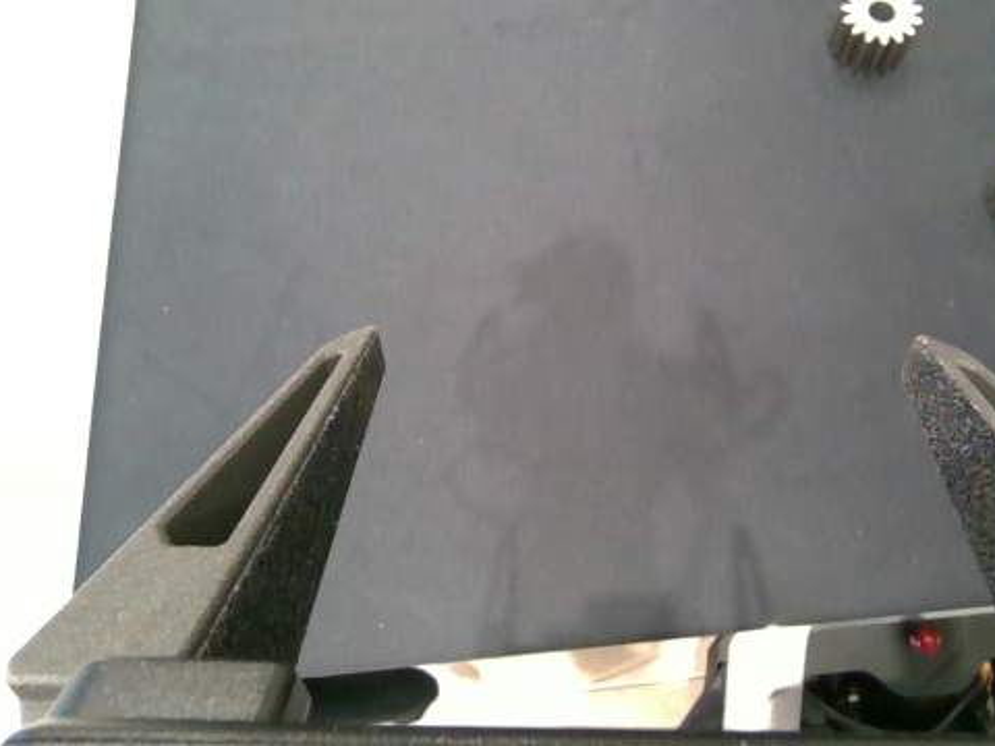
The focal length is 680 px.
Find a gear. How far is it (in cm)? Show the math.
Location: (871, 38)
Endpoints: (830, 37), (913, 37)
Size in pixels = 913 - 830 = 83 px
Real size ≈ 4.3 cm
Depth = focal length * real size / size in pixels = 680 * 4.3 / 83 = 35.2 cm
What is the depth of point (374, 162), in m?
0.38
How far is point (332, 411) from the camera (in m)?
0.10
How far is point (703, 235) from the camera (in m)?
0.36
